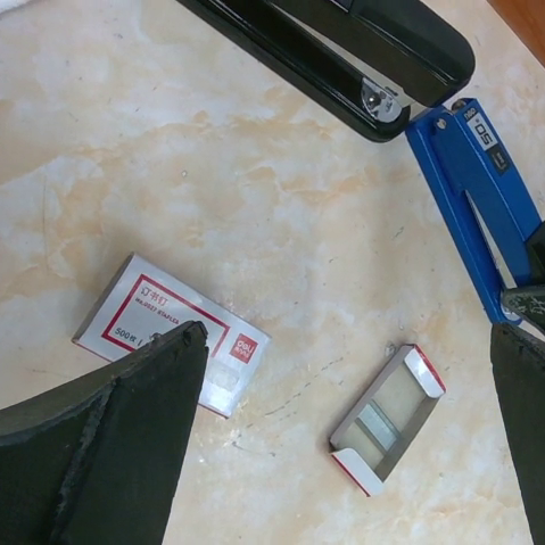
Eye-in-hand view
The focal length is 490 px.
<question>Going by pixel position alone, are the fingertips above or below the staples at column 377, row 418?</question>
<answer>above</answer>
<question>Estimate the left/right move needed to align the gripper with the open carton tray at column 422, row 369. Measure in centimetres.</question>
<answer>right by 4.2 cm</answer>
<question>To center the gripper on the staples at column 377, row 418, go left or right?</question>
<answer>right</answer>
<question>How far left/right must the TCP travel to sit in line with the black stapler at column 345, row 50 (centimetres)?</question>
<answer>left by 0.1 cm</answer>
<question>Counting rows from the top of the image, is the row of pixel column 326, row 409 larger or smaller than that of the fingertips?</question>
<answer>larger</answer>
